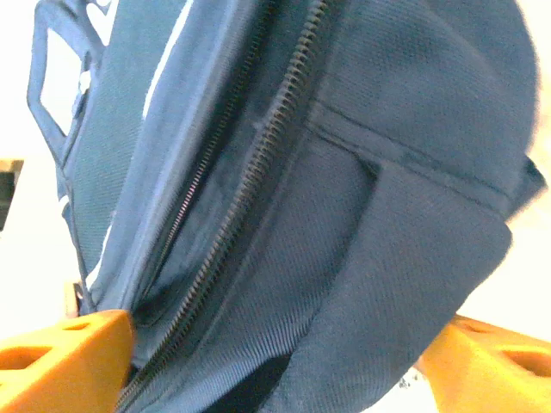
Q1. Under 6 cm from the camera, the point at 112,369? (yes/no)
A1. No.

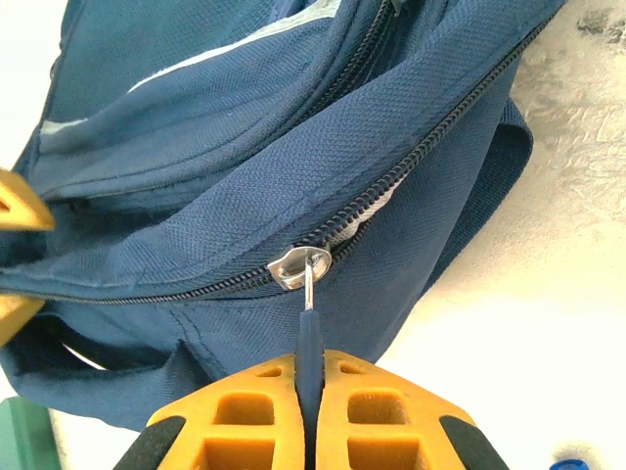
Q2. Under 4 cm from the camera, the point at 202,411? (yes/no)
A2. No.

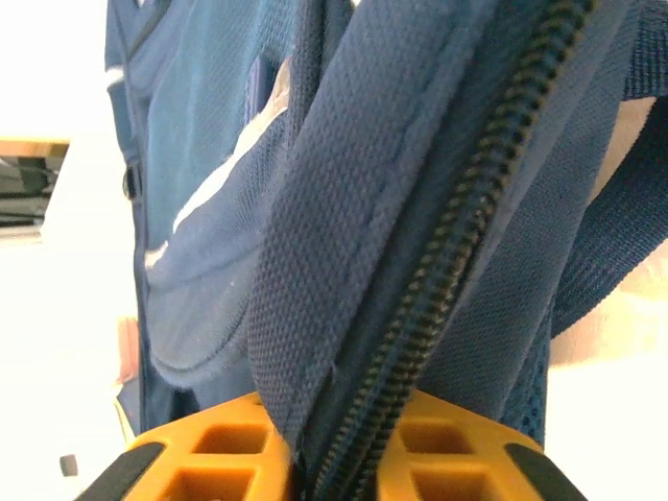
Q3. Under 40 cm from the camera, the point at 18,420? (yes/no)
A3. No.

